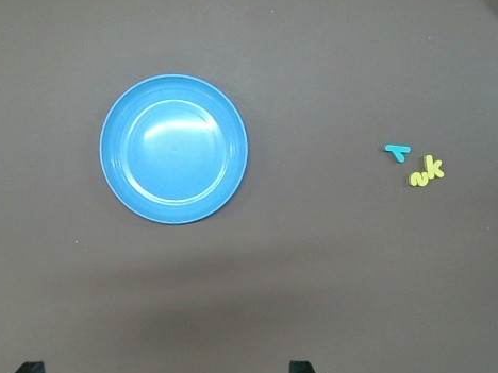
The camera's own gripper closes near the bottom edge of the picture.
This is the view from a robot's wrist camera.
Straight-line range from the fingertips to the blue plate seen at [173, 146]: 43.1 centimeters.
